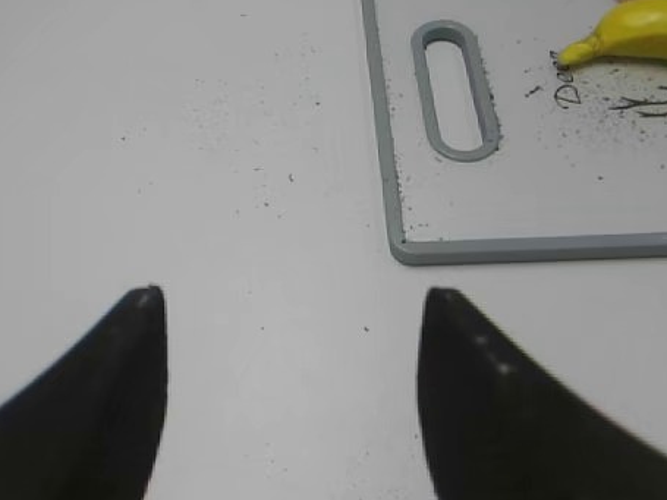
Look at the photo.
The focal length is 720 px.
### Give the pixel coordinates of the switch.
switch not visible

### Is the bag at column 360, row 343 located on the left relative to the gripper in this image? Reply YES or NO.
can't see any bag

